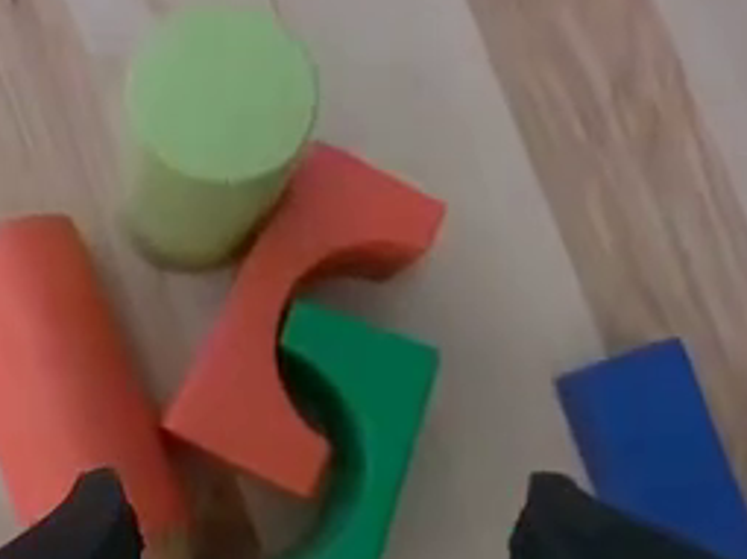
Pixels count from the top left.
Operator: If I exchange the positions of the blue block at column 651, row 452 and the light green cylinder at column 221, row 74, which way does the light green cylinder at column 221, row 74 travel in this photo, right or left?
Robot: right
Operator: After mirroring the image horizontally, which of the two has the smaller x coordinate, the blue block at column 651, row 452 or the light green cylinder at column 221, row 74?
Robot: the blue block
